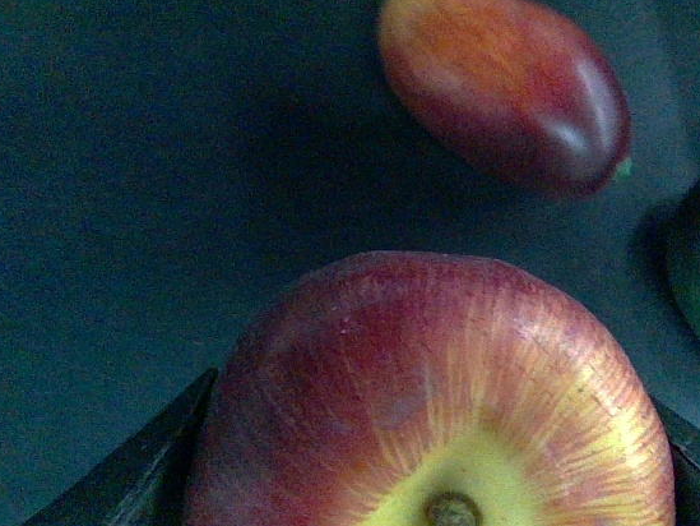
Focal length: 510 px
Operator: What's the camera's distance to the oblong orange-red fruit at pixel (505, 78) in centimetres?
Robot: 17.7 centimeters.
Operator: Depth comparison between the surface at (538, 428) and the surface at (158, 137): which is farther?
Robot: The surface at (158, 137).
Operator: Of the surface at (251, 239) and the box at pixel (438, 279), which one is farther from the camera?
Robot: I can't tell, because I don't see any box.
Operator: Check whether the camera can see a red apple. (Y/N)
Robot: Y.
